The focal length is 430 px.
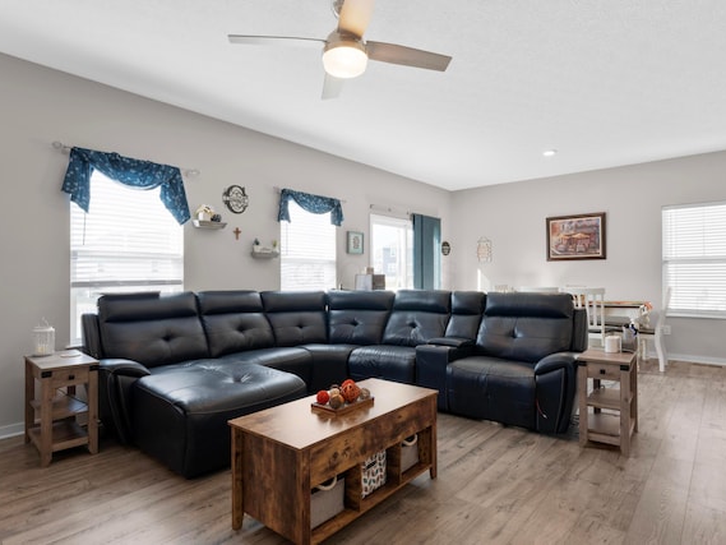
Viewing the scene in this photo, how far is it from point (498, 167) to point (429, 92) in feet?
9.16

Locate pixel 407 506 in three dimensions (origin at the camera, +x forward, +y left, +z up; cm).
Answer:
(208, -22, -114)

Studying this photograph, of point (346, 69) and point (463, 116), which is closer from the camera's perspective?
point (346, 69)

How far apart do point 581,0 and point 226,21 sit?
2.02 meters

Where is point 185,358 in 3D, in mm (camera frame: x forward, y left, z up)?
(3376, 1381, -668)

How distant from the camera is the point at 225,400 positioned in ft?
7.96

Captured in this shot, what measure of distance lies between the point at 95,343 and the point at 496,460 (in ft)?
9.21

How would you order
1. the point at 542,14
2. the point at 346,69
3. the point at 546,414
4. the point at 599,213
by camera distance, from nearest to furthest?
the point at 346,69
the point at 542,14
the point at 546,414
the point at 599,213

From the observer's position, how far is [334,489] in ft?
6.11

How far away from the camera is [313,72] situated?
10.5 feet

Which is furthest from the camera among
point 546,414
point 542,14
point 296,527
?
point 546,414

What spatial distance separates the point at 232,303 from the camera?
3870 mm

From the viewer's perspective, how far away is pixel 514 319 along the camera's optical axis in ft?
11.8

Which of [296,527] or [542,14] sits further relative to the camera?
[542,14]

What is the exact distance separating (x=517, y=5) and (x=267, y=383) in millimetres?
2634

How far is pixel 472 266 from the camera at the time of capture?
735cm

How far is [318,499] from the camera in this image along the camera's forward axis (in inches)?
70.3

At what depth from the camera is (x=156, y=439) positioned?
100 inches

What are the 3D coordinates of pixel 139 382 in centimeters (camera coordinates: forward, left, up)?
(272, 140, -69)

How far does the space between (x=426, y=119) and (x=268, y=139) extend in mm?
1730

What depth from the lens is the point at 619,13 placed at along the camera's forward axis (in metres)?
2.40

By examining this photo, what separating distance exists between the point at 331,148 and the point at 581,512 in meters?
4.34

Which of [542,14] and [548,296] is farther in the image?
[548,296]
